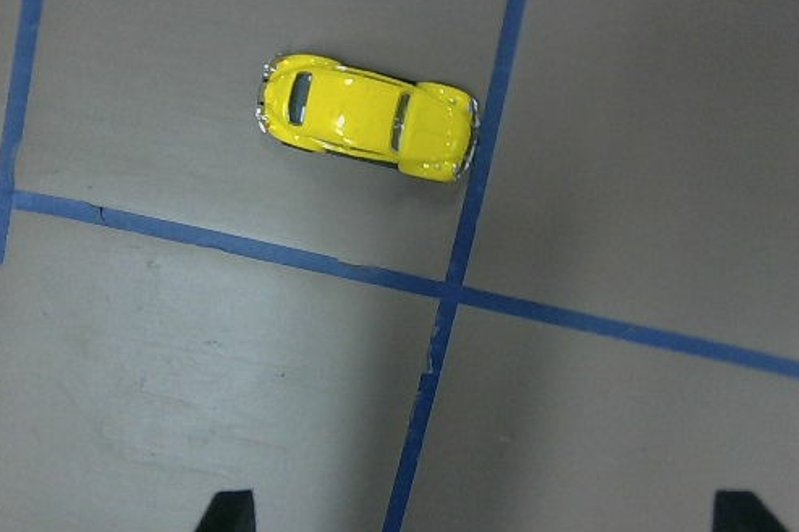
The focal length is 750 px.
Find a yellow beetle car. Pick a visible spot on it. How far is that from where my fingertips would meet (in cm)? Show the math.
Where the fingertips would meet: pixel (477, 508), depth: about 16.0 cm
Yellow beetle car: pixel (321, 104), depth: about 36.1 cm
Ahead = object depth - fingertip depth = 36.1 - 16.0 = 20.1 cm
Right of the fingertips: about -6.1 cm
Down from the fingertips: about -12.2 cm
Distance = sqrt(ahead^2 + right^2 + down^2) = sqrt(20.1^2 + (-6.1)^2 + (-12.2)^2) = 24.3 cm
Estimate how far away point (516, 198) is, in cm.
38.9
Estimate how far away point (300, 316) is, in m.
0.39
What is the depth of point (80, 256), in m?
0.38
